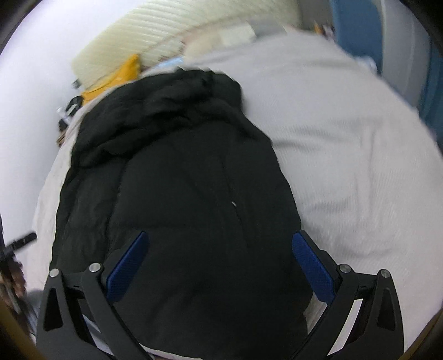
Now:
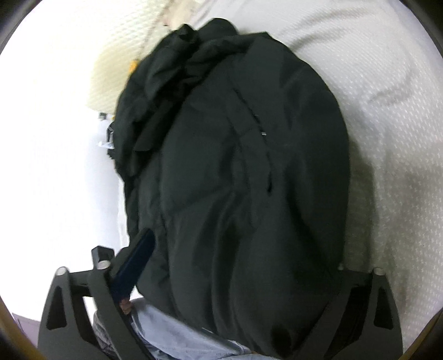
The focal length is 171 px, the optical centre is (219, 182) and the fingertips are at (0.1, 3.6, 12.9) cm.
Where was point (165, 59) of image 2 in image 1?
[180, 92]
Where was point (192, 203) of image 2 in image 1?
[150, 226]
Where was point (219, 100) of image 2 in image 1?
[203, 155]
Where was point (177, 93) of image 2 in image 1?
[166, 123]
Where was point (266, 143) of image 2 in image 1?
[237, 213]
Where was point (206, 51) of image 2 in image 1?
[213, 108]
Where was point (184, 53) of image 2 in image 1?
[196, 97]
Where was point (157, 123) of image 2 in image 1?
[139, 138]
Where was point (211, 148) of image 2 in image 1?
[183, 189]
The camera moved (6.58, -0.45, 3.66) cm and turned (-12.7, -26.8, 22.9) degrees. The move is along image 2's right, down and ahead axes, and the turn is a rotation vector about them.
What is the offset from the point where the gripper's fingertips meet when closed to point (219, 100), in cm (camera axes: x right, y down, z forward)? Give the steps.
Match in image 1: (203, 155)
Lens distortion: small
Without the rotation = (203, 155) rotated by (12.7, 26.8, -22.9) degrees = (267, 104)
Parallax in x = 267 - 219 = 48 px
Pixels from centre = 267 - 219 = 48 px
Depth = (focal length × move right - pixels from centre × move ahead) / parallax = (171 × 6.58 - 48 × 3.66) / 48 = (1125.18 - 175.68) / 48 = 949.5 / 48 = 19.8 cm
Right of the camera ≈ -0.1 cm
Down from the camera ≈ -10.4 cm
From the fingertips = (right, down, depth) - fingertips = (-0.1, -10.4, 19.8) - (0.1, 3.6, 12.9) = (-0.2, -14.0, 6.9) cm
If I closed now, would that point be between the fingertips? no
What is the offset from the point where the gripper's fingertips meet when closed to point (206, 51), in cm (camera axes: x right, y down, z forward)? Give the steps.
Match in image 1: (213, 108)
Lens distortion: significant, but it mostly cancels in the depth
Without the rotation = (213, 108) rotated by (12.7, 26.8, -22.9) degrees = (256, 44)
Parallax in x = 256 - 206 = 50 px
Pixels from centre = 256 - 219 = 37 px
Depth = (focal length × move right - pixels from centre × move ahead) / parallax = (171 × 6.58 - 37 × 3.66) / 50 = (1125.18 - 135.42) / 50 = 989.76 / 50 = 19.8 cm
Right of the camera ≈ -2.0 cm
Down from the camera ≈ -19.5 cm
From the fingertips = (right, down, depth) - fingertips = (-2.0, -19.5, 19.8) - (0.1, 3.6, 12.9) = (-2.1, -23.1, 6.9) cm
If I closed now, would that point be between the fingertips? no
